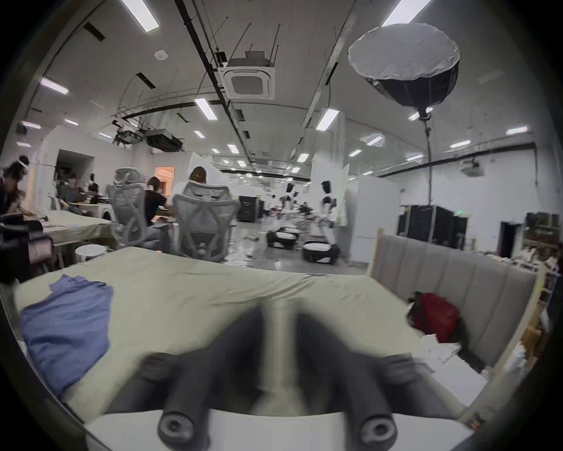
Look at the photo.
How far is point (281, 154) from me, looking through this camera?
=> Roughly 316.1 in.
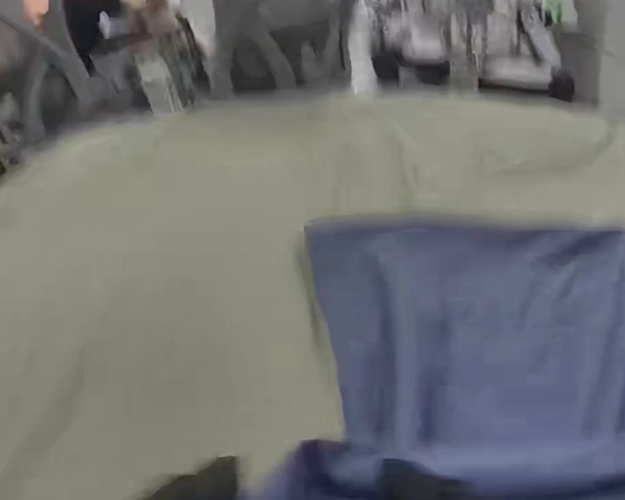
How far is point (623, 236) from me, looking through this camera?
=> Roughly 12.9 in.
